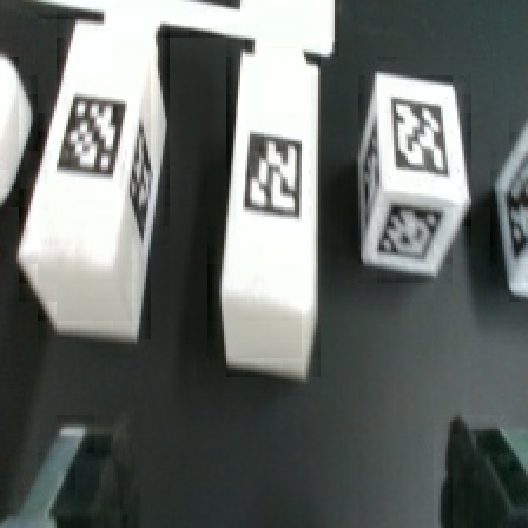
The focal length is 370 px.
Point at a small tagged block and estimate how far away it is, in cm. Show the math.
Position in the image: (406, 170)
Edge pixels: (359, 174), (465, 174)
Size in pixels = 465 - 359 = 106 px
True size ≈ 4.1 cm
Depth = focal length · true size / size in pixels = 370 · 4.1 / 106 = 14.3 cm
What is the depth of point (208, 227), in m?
0.159
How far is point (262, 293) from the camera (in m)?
0.119
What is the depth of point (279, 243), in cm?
12.4
